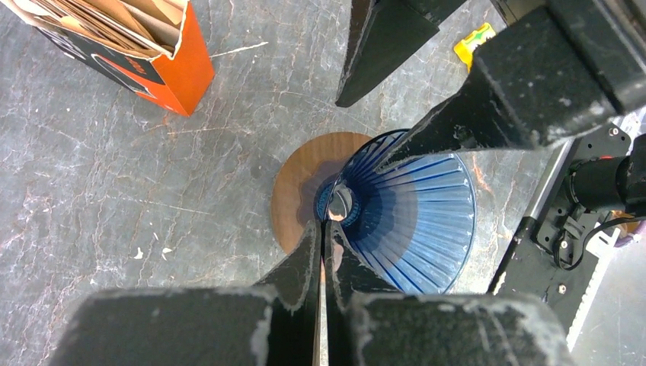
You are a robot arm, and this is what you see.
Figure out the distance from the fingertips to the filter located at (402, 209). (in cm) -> Estimated at 6.1 centimeters.
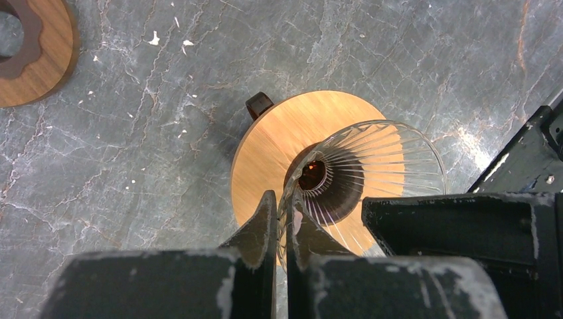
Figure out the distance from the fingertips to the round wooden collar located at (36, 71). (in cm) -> Estimated at 18.7 centimeters.
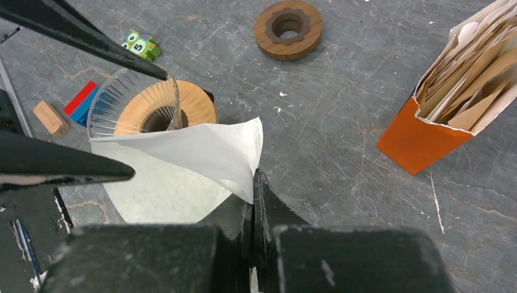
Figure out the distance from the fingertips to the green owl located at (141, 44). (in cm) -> Estimated at 39.4 centimeters.
